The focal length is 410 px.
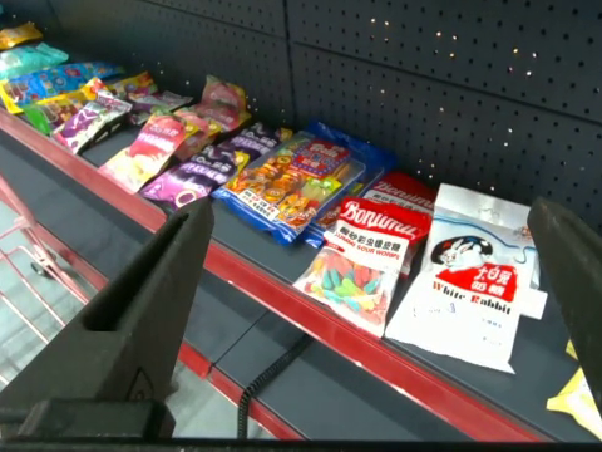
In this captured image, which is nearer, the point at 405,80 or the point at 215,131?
the point at 405,80

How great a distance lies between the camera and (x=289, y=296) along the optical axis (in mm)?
528

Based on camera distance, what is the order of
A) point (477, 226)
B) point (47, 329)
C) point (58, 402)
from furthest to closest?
1. point (47, 329)
2. point (477, 226)
3. point (58, 402)

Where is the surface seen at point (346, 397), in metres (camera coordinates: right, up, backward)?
(0.095, -0.344, -0.818)

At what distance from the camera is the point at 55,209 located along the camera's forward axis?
4.325ft

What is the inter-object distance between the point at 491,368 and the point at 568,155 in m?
0.289

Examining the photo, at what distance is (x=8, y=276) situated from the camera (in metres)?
1.263

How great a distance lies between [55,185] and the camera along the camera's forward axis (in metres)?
1.386

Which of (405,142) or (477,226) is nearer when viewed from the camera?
(477,226)

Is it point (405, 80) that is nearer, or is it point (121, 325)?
point (121, 325)

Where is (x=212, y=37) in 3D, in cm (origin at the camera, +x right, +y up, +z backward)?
(-16.3, 35.6, -79.6)

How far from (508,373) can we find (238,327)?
647mm

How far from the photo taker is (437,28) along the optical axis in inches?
20.18

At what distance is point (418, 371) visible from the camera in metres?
0.444

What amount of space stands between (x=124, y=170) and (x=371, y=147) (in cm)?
41.7

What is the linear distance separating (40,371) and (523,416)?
0.446 metres

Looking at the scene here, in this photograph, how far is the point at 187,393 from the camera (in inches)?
38.29

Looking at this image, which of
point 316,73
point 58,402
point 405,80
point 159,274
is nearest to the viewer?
point 58,402

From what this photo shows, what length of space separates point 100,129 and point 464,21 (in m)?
0.662

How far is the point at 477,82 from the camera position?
0.518 meters

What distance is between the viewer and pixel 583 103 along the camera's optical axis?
0.452 m

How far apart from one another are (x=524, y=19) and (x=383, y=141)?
276 millimetres

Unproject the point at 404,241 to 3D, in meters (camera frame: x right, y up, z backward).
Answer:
(0.130, -0.020, -0.500)
